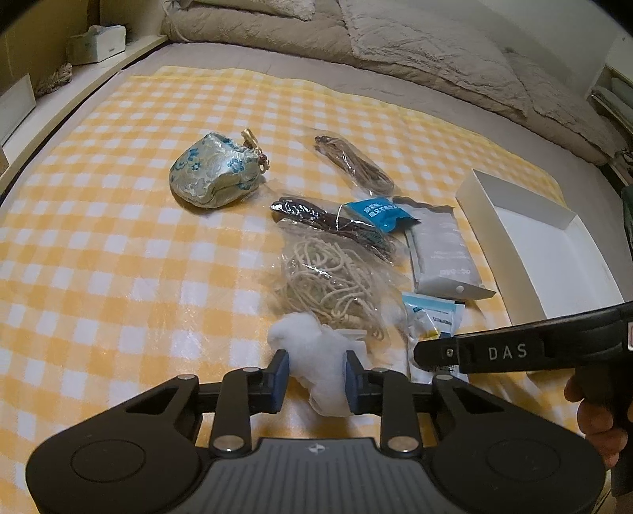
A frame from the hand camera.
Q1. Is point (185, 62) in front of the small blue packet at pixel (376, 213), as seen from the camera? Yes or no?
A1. No.

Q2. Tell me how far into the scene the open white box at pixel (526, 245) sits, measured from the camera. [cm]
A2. Estimated at 35.4 centimetres.

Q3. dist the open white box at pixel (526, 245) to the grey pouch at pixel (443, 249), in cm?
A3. approx 20.1 centimetres

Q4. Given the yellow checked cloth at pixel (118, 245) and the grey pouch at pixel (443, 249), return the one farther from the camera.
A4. The grey pouch is the more distant one.

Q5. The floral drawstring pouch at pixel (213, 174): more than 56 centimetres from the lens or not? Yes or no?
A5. No.

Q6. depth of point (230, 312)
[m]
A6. That's 0.201 metres.

